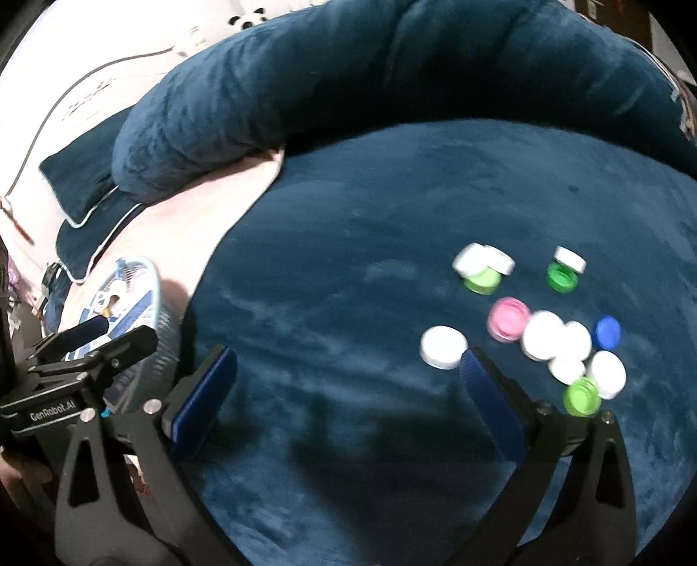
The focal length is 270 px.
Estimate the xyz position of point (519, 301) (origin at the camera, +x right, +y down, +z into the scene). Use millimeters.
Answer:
(138, 19, 179)

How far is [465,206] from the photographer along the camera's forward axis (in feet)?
0.930

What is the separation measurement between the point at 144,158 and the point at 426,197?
64.0 cm

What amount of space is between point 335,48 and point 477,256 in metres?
0.357

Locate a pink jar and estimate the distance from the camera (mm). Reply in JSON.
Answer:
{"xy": [508, 318], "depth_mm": 178}

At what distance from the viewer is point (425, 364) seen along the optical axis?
0.193 meters

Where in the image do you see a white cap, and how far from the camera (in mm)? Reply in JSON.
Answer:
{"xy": [442, 346], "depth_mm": 183}

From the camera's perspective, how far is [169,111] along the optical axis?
0.423 m

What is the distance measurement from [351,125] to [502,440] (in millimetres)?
500

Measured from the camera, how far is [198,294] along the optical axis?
0.321 m

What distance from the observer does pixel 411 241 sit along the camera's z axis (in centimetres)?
27.3

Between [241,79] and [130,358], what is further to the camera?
[241,79]

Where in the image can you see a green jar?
(582, 396)

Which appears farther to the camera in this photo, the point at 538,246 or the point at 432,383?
the point at 538,246

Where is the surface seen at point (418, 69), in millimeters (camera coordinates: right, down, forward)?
(115, -321, 310)

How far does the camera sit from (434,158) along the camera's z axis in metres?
0.349

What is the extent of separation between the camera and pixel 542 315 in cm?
17.2

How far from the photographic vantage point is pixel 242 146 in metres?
0.459

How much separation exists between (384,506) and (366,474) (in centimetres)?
3.1

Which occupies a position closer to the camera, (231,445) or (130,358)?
(130,358)
